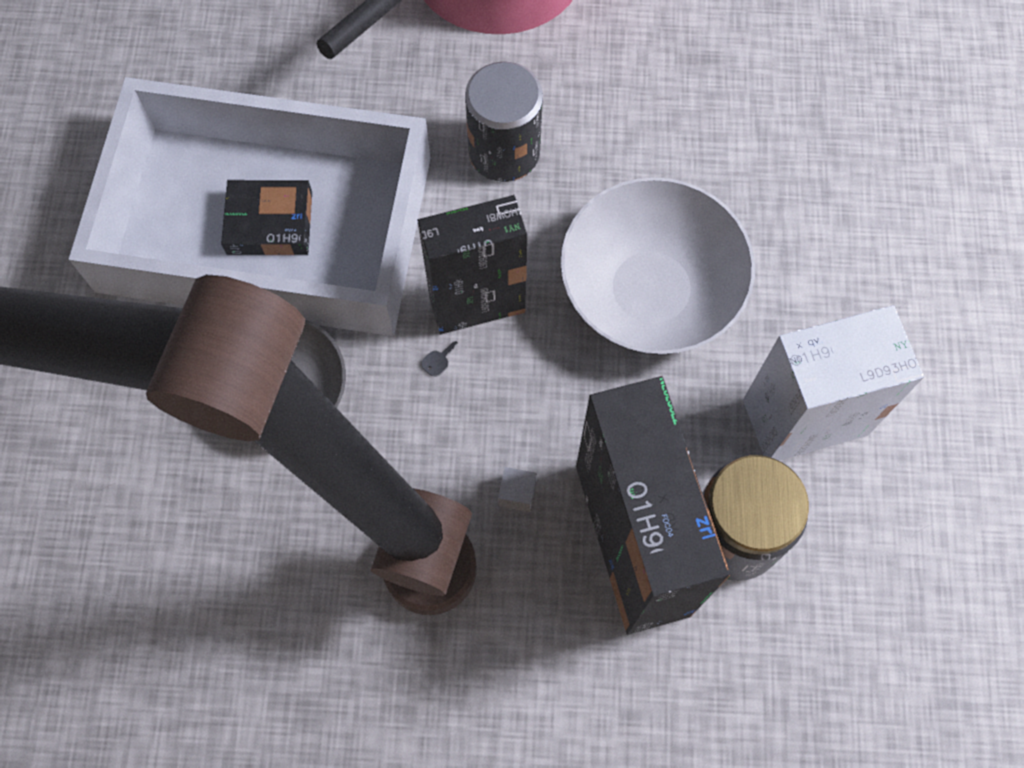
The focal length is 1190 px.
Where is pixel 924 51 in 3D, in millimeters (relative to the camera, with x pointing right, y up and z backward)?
(440, 355, -1274)

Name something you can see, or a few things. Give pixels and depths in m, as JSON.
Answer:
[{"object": "bowl", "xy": [658, 265], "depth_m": 1.185}]

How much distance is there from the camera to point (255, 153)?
122.8 centimetres

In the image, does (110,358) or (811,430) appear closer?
(110,358)

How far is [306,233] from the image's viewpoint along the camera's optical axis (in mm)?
1176

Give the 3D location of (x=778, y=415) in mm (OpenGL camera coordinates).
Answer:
(233, -28, -1045)

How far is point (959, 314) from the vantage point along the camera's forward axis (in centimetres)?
117.2

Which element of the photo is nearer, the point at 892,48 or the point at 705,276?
the point at 705,276

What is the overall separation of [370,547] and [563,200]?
40.1cm

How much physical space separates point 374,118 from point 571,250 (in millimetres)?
231

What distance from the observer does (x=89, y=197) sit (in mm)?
1130

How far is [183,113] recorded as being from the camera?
1197 mm

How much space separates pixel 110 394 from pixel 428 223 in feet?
1.211

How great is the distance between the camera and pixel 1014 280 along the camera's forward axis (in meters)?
1.185

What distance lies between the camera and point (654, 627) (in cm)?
106.7

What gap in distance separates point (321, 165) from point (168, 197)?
15.8 cm

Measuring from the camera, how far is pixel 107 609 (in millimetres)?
1074

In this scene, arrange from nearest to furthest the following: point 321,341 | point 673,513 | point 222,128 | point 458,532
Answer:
1. point 673,513
2. point 458,532
3. point 321,341
4. point 222,128
